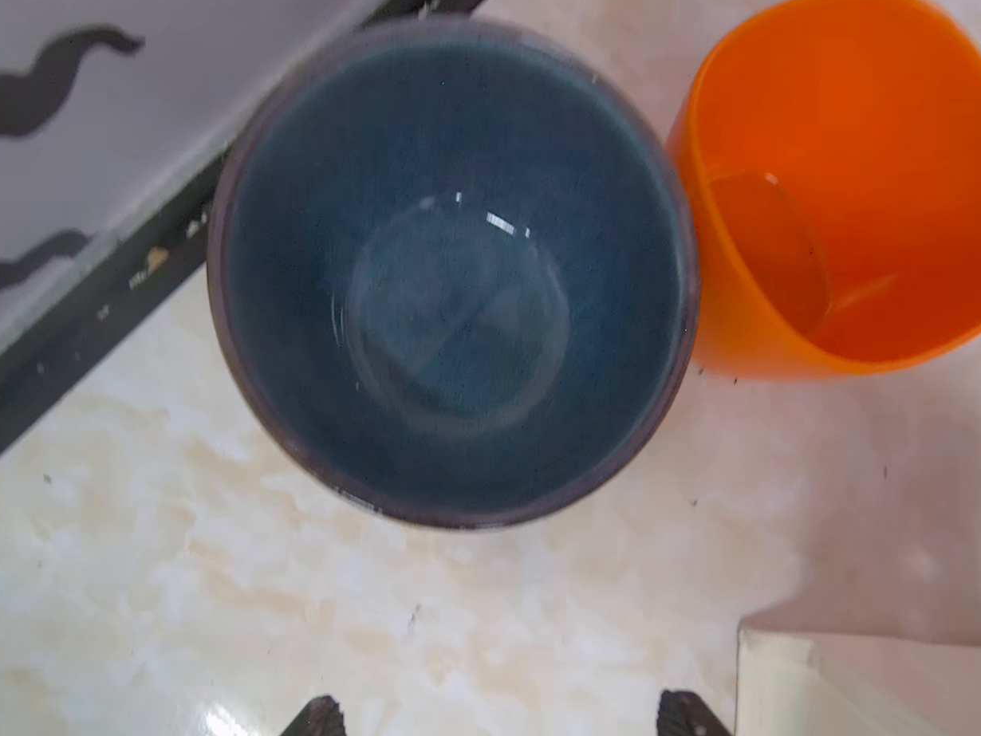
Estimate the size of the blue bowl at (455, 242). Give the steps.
Physical size: about 14.4 cm
Edges: (453, 18), (453, 527)
Size in pixels = 527 - 18 = 509 px
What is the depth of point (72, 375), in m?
0.199
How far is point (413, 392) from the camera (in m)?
0.204
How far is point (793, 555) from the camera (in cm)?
22.2
